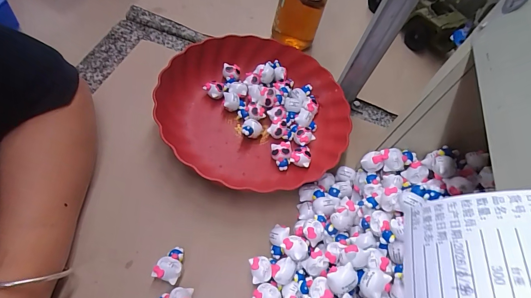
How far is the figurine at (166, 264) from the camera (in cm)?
30.9
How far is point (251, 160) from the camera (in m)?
0.383
